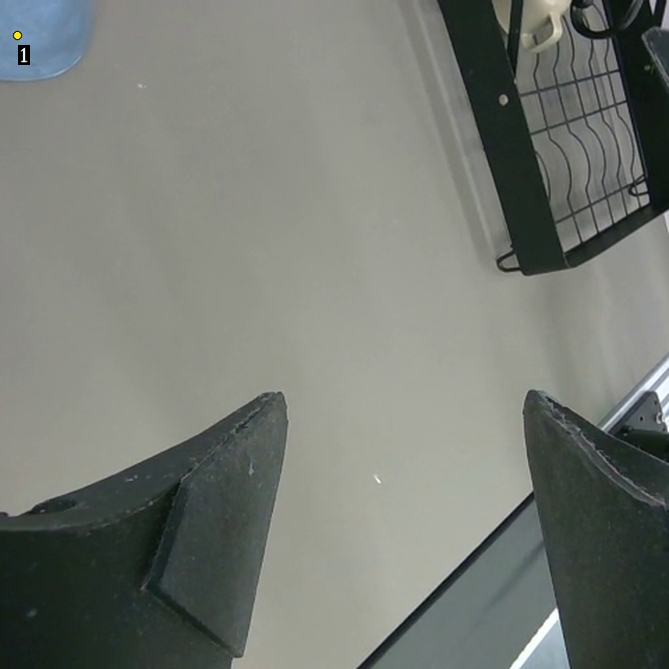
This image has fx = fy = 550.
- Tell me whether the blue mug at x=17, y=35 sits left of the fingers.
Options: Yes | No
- Yes
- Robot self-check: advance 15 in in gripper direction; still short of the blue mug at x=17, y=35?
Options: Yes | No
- No
